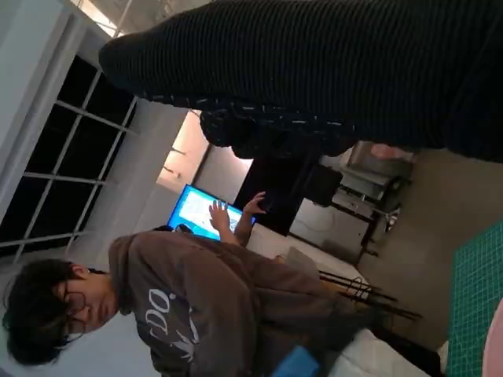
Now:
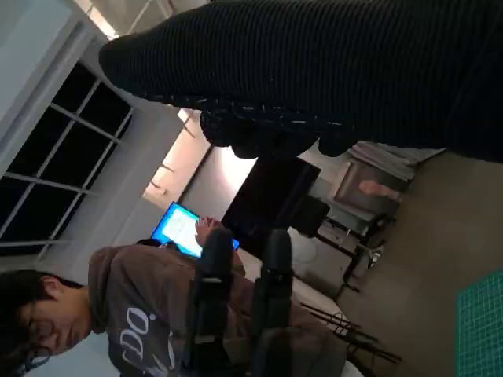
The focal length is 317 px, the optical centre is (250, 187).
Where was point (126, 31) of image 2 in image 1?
[120, 17]
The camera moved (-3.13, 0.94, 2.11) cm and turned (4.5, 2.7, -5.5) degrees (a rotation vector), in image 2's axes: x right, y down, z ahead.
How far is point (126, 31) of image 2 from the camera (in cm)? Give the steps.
In image 1: (120, 17)
Lens distortion: small
Without the rotation = (120, 17) rotated by (-4.5, -2.7, 5.5) degrees = (123, 33)
Disparity in x = 123 - 126 = -3 px, too small to triangulate
Depth by eye ≈ 262.8 cm
